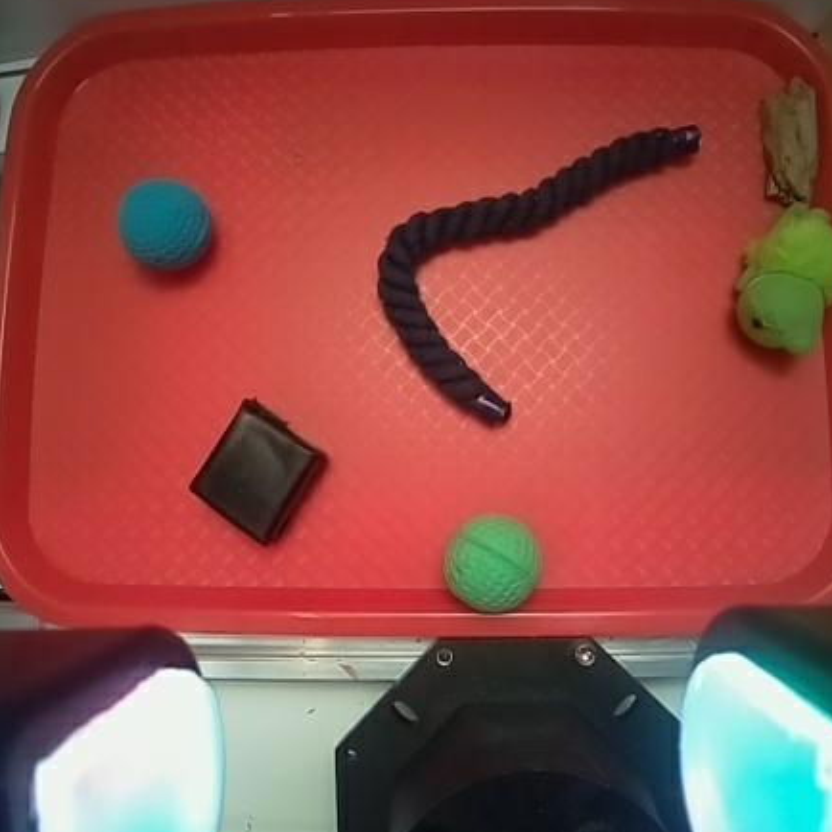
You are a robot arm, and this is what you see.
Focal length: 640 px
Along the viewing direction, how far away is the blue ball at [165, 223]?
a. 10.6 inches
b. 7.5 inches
a
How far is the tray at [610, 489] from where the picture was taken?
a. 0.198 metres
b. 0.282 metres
b
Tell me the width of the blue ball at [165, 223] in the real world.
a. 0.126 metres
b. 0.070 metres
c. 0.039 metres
c
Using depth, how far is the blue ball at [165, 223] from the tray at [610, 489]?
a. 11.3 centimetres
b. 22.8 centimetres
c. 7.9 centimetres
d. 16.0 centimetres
b
